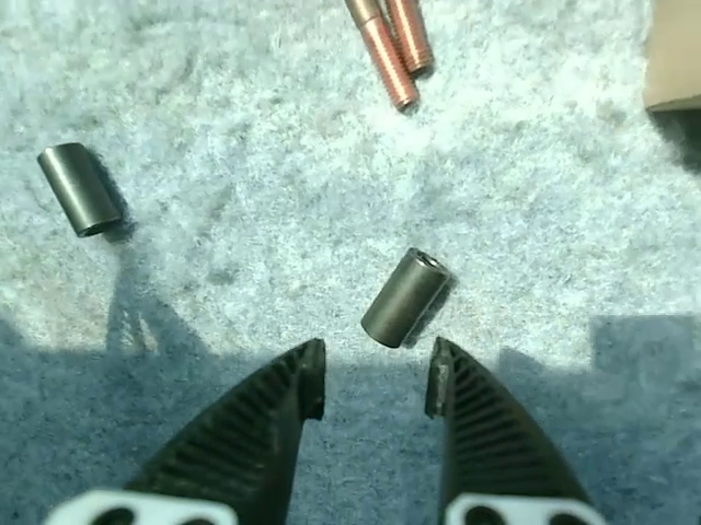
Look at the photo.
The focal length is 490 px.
distance from camera to point (269, 148)? A rough figure will do. 19 cm
Please tell me whether point (122, 77) or the bolts near (389, 44) is farther from the camera. point (122, 77)
farther from camera: point (582, 245) or point (374, 455)? point (374, 455)
Using depth, how far is point (516, 108) from the bolts near (389, 44)? A rough figure will do. 5 cm
Estimate the distance between the camera and point (516, 108). A rough figure will do. 17 cm
From where this photo was taken, how far away is point (223, 38)? A rough figure will do. 18 cm
